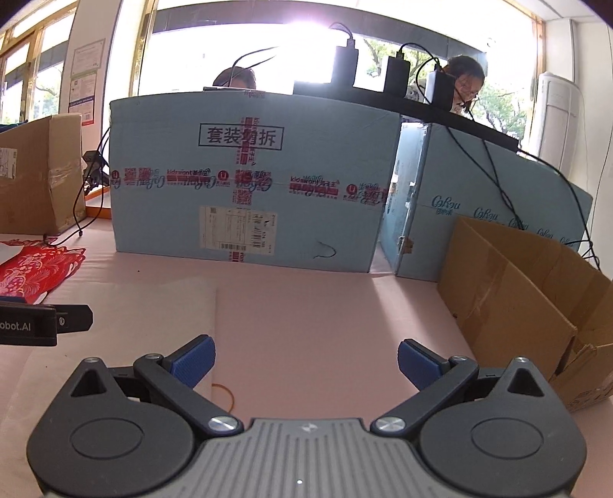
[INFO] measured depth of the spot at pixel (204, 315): 33 centimetres
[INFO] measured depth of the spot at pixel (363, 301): 41 centimetres
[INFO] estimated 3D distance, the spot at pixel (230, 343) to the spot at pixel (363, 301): 20 centimetres
